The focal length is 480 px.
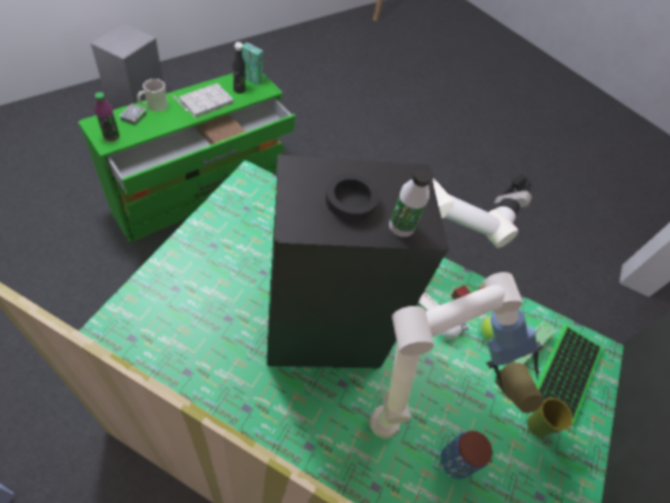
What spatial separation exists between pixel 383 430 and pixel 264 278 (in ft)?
1.89

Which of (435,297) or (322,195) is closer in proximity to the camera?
(322,195)

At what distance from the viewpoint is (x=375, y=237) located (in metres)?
0.92

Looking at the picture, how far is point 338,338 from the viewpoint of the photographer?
1.23 m

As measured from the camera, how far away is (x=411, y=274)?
3.266 feet

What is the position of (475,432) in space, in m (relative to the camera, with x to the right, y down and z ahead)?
(0.344, 0.442, 1.194)

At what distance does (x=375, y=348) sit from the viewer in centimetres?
129.0

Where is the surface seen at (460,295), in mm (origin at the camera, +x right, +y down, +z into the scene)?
(400, 138, 1545)

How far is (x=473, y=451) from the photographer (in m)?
1.17

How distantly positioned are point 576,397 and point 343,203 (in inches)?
38.51

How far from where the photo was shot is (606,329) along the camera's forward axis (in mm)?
2454

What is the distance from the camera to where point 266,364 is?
1.36 metres

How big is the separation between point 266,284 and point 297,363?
0.946 feet

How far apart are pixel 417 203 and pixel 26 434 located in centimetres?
178.7

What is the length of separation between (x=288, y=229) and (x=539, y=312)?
3.481 feet

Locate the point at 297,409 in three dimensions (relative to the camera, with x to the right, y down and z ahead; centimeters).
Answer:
(-10.1, 42.6, 130.7)

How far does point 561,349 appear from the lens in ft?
4.97

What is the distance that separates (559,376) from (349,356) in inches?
25.44

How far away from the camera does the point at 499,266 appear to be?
2.59 meters
